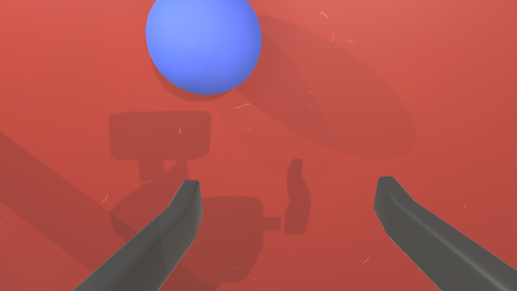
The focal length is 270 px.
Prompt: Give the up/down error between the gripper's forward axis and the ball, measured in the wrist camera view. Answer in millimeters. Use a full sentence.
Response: In the wrist camera image, the vertical offset of the ball from the gripper's pointing line is 63 millimetres up.

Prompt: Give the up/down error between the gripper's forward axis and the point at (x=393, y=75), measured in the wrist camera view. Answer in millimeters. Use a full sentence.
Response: In the wrist camera image, the vertical offset of the point at (x=393, y=75) from the gripper's pointing line is 27 millimetres up.

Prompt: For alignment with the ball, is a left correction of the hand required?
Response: yes

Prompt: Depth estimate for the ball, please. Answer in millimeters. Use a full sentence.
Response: The ball has a depth from the camera of 132 millimetres.

